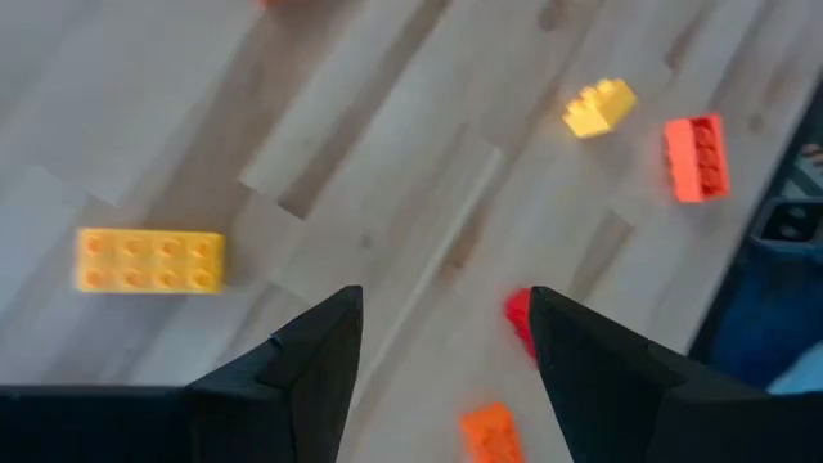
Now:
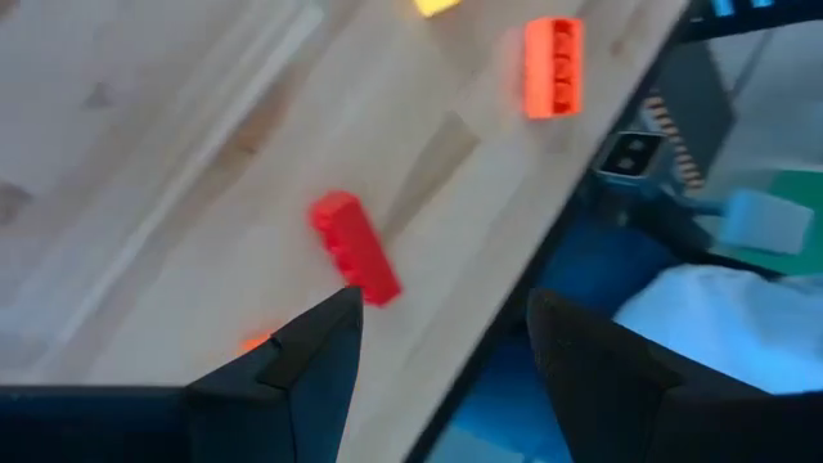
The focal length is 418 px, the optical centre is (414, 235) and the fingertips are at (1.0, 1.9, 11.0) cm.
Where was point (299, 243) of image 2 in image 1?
[496, 333]
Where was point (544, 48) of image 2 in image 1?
[685, 141]
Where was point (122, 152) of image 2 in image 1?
[379, 277]
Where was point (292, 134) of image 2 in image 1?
[487, 248]
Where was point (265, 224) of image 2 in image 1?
[471, 320]
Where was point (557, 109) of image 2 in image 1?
[705, 192]
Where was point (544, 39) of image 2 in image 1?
[684, 134]
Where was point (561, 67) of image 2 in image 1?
[705, 156]
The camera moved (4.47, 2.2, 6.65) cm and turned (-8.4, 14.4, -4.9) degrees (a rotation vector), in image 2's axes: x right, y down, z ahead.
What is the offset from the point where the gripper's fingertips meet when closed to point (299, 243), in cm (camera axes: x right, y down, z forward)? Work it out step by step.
Same point in image 1: (496, 333)
Lens distortion: small
Corrected for the turn = (496, 333) rotated by (8.4, -14.4, 4.9) degrees = (383, 271)
Shift in x = 383 - 299 = 84 px
Pixels from centre = 383 - 414 = -31 px
Depth = (focal length * move right - pixels from centre * move ahead) / shift = (418 * 4.47 - (-31) * 6.65) / 84 = (1868.46 - (-206.15)) / 84 = 2074.61 / 84 = 24.7 cm
Right of the camera = (x - centre x) * depth / focal length = (299 - 414) * 24.7 / 418 = -6.8 cm
Down from the camera = (y - centre y) * depth / focal length = (243 - 235) * 24.7 / 418 = 0.5 cm
Offset = (right, down, depth) - fingertips = (-6.8, 0.5, 24.7) - (1.0, 1.9, 11.0) = (-7.8, -1.4, 13.7) cm
Is that point where the fingertips would close? no
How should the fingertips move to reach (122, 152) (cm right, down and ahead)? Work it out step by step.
Same point in image 1: (379, 277)
Lens distortion: small
Corrected for the turn = (379, 277) rotated by (8.4, -14.4, 4.9) degrees = (268, 208)
Shift in x = 268 - 122 = 146 px
Pixels from centre = 268 - 414 = -146 px
Depth = (focal length * move right - pixels from centre * move ahead) / shift = (418 * 4.47 - (-146) * 6.65) / 146 = (1868.46 - (-970.9)) / 146 = 2839.36 / 146 = 19.4 cm
Right of the camera ≈ -13.7 cm
Down from the camera ≈ -3.9 cm
Offset = (right, down, depth) - fingertips = (-13.7, -3.9, 19.4) - (1.0, 1.9, 11.0) = (-14.7, -5.8, 8.4) cm
Is that point where the fingertips would close? no
